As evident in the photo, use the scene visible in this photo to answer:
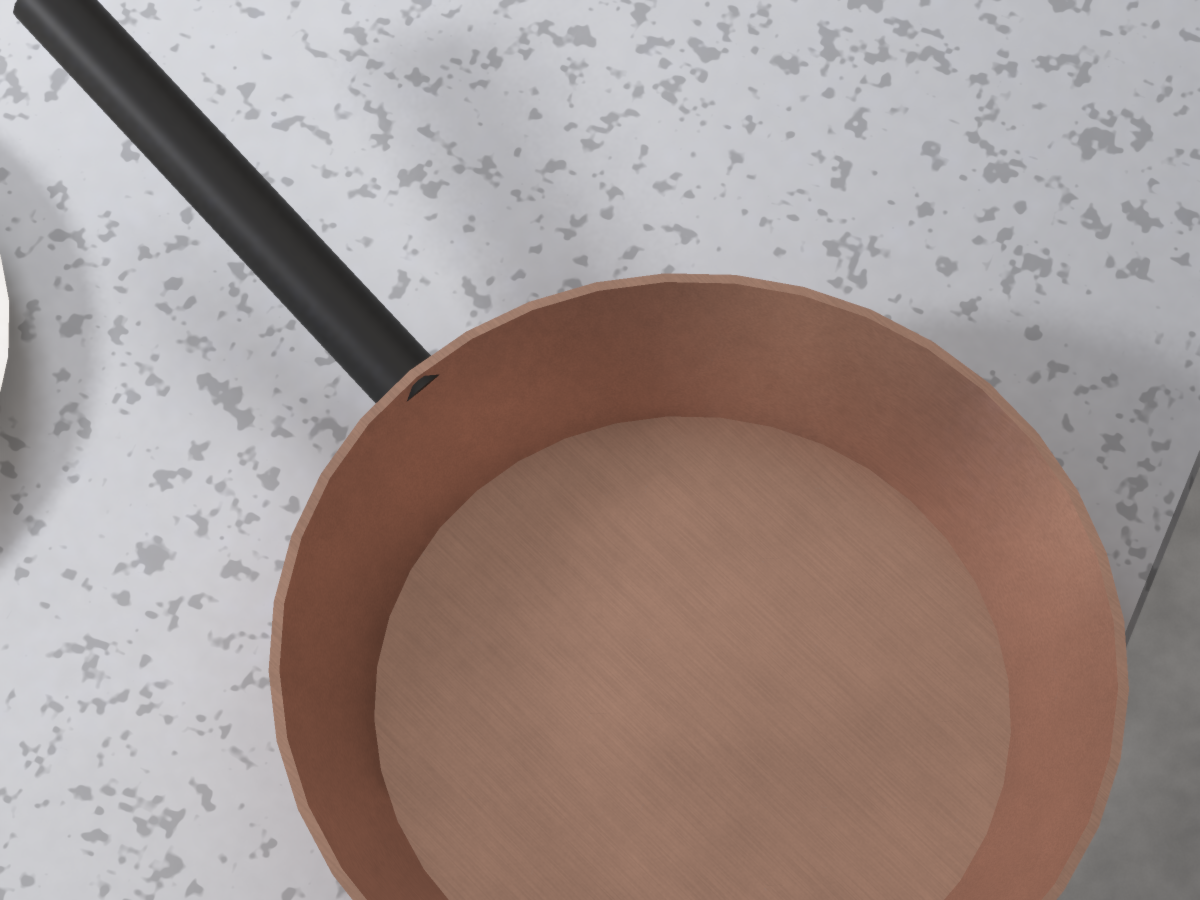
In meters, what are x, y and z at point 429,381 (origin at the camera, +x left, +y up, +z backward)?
(0.050, 0.020, -0.839)

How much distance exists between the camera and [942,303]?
2.962 ft

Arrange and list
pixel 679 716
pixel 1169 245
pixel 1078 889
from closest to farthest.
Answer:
pixel 679 716 → pixel 1169 245 → pixel 1078 889

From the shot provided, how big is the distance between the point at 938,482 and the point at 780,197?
0.117 m

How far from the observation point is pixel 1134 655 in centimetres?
183.6

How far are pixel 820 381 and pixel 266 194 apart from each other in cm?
17.5

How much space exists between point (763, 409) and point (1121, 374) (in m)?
0.114

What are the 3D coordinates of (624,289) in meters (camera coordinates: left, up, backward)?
(-0.007, 0.048, -0.852)

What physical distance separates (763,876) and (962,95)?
27.7cm

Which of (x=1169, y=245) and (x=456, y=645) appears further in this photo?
(x=1169, y=245)

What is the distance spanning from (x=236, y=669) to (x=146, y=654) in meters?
0.027

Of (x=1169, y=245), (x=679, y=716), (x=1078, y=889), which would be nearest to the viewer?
(x=679, y=716)

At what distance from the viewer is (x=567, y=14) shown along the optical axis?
95.0 centimetres

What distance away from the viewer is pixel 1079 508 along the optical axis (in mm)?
822

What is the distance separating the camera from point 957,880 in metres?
0.814

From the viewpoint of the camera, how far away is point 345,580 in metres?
0.831

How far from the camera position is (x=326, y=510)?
32.37 inches

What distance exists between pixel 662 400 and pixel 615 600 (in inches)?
2.60

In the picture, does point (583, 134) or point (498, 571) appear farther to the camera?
point (583, 134)

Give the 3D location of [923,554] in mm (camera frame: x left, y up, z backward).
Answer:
(-97, -31, -860)

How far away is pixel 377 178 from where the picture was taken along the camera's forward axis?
0.920 meters

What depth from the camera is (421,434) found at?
84.5 centimetres
